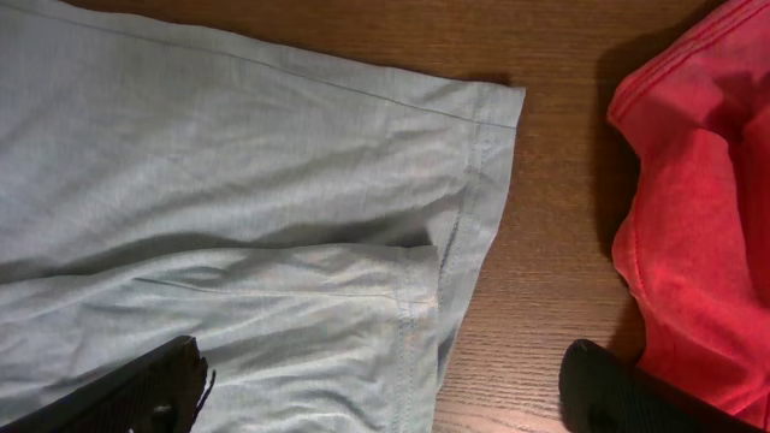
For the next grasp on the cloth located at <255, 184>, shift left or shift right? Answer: left
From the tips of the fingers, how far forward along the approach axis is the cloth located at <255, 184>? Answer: around 12.2 cm
